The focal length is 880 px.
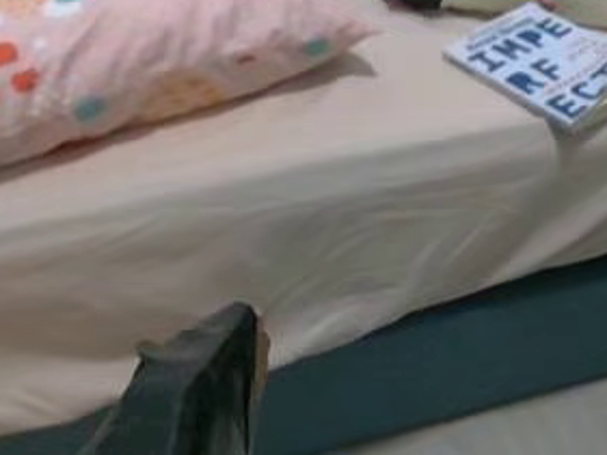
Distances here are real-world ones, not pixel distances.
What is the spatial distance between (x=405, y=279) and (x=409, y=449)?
293mm

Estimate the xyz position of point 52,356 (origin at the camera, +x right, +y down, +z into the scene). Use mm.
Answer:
(-242, 126, 875)

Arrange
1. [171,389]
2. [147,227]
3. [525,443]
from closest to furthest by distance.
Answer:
[171,389]
[147,227]
[525,443]

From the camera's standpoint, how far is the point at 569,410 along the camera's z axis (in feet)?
3.770

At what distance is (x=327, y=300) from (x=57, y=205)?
284mm

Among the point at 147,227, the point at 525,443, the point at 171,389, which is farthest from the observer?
the point at 525,443

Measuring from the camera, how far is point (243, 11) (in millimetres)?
898

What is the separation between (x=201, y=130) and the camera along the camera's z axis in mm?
897

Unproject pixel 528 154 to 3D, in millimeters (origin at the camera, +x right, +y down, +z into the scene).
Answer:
(232, -75, 894)

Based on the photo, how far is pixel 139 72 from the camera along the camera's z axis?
33.88 inches

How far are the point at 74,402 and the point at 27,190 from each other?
8.61 inches

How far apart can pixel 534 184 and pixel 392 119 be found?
0.544 feet

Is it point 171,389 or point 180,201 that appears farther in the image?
point 180,201

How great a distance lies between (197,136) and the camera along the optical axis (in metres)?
0.887

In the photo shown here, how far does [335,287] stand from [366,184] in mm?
118

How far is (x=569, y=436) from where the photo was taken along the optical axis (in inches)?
43.96

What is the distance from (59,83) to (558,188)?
0.511 metres

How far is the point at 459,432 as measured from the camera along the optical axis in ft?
3.711

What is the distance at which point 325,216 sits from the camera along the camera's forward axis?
0.870 m

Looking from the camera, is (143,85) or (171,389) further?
(143,85)

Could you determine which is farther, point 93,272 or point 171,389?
point 93,272

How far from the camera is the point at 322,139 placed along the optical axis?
0.878 meters

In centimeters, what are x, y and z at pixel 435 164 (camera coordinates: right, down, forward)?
(13.3, -6.2, 87.7)
